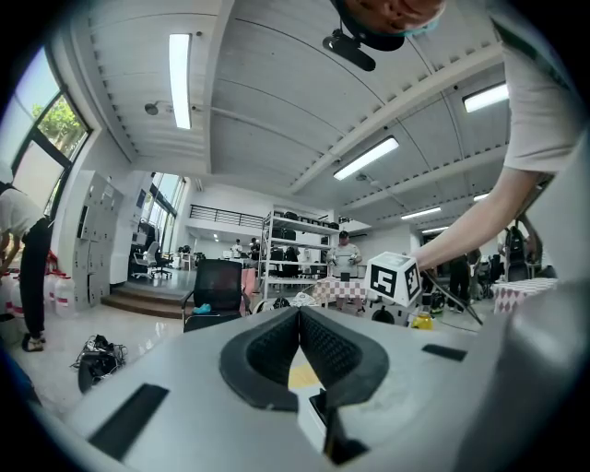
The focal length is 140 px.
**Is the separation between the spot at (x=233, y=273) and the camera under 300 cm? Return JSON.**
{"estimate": true}

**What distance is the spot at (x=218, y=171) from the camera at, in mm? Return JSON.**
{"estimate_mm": 2605}

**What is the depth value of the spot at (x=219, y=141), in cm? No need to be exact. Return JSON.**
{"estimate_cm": 194}

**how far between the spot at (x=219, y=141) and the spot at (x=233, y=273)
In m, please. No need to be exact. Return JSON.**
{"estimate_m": 2.21}

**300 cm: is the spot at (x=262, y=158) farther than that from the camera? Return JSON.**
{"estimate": false}

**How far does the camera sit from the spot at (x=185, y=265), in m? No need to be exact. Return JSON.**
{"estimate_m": 5.30}

